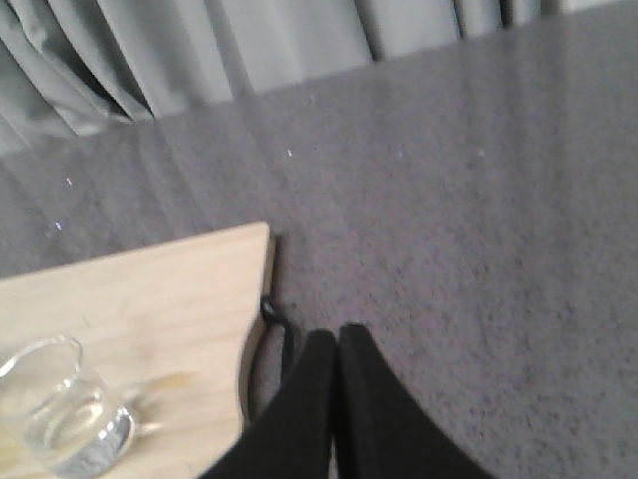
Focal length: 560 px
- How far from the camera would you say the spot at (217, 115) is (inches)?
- The camera is 26.9in from the spot at (217, 115).
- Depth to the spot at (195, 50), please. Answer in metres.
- Somewhere near 0.700m.
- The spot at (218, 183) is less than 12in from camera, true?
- Nope
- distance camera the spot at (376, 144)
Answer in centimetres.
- Maybe 51.3cm.
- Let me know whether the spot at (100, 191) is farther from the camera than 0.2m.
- Yep
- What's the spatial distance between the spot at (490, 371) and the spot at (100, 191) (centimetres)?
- About 45.3cm.
